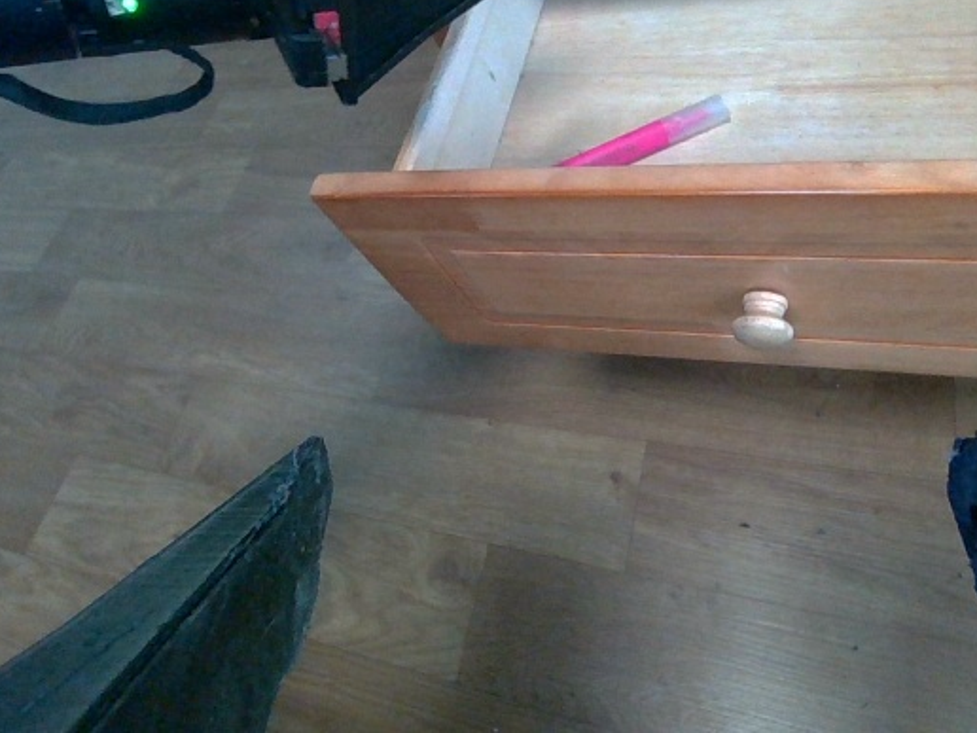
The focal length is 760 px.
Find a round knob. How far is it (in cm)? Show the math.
Pixel: (762, 326)
Edge pixels: (763, 292), (763, 347)
Apparent size = 347 − 292 = 55 px
Actual size ≈ 2.2 cm
Distance from the camera = focal length × actual size / apparent size = 760 × 2.2 / 55 = 30.4 cm
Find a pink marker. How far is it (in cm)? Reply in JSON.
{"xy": [661, 135], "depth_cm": 40.9}
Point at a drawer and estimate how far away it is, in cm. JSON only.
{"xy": [926, 21], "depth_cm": 40.5}
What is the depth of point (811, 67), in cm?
41.3
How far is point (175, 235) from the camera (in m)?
0.984
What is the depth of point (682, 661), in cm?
55.8
